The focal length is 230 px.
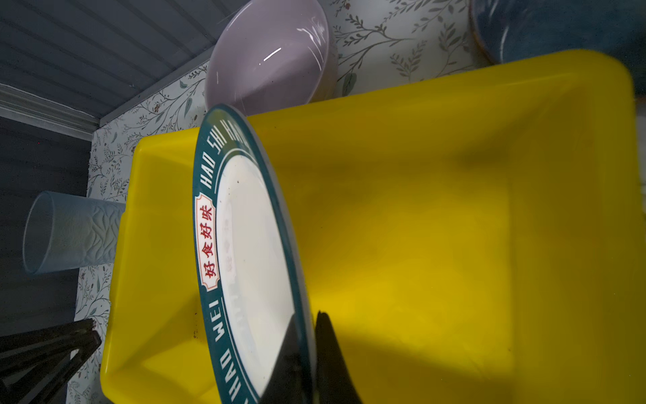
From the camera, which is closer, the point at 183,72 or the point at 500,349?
the point at 500,349

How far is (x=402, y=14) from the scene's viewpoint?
0.234m

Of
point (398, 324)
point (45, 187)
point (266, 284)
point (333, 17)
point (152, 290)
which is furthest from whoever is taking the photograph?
point (45, 187)

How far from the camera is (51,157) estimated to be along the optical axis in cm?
51.8

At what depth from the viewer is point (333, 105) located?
0.480ft

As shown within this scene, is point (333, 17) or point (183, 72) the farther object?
point (183, 72)

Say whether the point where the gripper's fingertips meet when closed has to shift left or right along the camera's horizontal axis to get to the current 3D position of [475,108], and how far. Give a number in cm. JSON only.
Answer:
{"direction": "right", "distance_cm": 8.7}

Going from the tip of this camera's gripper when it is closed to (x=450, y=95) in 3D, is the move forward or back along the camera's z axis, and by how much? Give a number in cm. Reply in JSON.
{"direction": "forward", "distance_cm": 2.1}

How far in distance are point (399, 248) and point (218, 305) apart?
0.161m

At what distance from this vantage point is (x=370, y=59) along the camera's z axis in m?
0.244

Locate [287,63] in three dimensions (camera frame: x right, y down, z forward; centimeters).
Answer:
(-3.1, -16.3, 29.5)

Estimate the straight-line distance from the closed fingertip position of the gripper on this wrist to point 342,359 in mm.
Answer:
28

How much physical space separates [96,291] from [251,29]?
534mm

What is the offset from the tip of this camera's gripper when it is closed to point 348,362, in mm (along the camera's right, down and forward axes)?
(35, 93, 114)

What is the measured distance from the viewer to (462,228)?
0.600ft

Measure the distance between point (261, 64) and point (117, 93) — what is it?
15.93 inches

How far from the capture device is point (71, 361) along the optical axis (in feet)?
0.651

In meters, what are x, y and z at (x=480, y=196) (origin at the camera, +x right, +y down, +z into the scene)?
(0.135, 0.000, 0.180)

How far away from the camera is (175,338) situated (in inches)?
10.59

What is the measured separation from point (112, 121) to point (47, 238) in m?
0.381

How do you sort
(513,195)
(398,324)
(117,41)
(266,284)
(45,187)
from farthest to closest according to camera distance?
(45,187)
(117,41)
(398,324)
(513,195)
(266,284)

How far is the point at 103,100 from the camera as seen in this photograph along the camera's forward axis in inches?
20.39

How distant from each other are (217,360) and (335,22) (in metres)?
0.345

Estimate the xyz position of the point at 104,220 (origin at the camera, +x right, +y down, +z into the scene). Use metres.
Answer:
(-0.244, 0.026, 0.267)

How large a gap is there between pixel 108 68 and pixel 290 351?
1.958ft

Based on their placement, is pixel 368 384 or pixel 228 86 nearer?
pixel 368 384

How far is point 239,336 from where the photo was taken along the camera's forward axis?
16.8 centimetres
